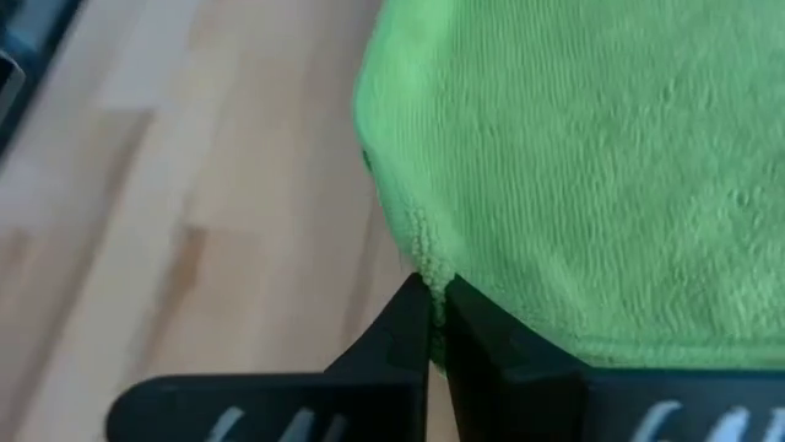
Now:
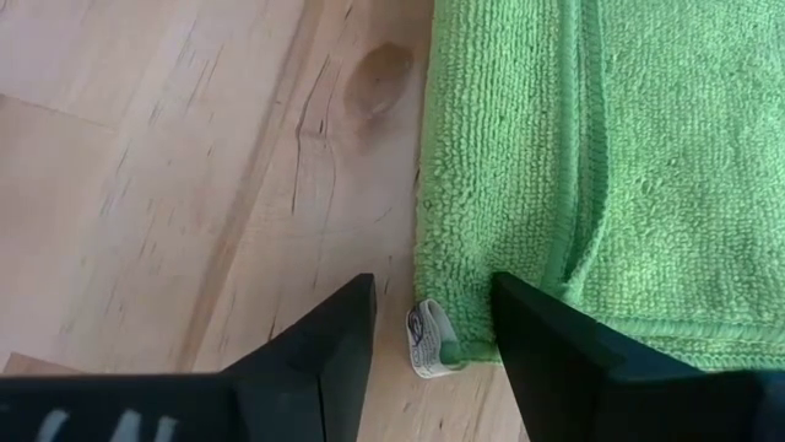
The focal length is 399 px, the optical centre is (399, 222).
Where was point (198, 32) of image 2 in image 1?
[320, 165]
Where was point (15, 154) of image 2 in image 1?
[219, 271]
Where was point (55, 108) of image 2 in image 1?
[239, 236]
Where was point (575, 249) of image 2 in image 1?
moved
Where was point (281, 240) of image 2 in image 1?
hidden
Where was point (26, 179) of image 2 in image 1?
[226, 287]
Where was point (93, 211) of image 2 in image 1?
[265, 304]
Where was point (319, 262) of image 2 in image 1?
hidden
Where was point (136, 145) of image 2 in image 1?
[288, 252]
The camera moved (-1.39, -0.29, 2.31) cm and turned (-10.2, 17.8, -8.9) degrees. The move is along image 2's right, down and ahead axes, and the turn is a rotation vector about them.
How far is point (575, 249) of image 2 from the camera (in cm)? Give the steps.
Match in image 1: it moved, so can't triangulate
Depth by eye ≈ 10.8 cm
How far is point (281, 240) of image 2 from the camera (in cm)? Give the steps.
Match in image 1: hidden, so can't triangulate
Depth by eye ≈ 10.7 cm
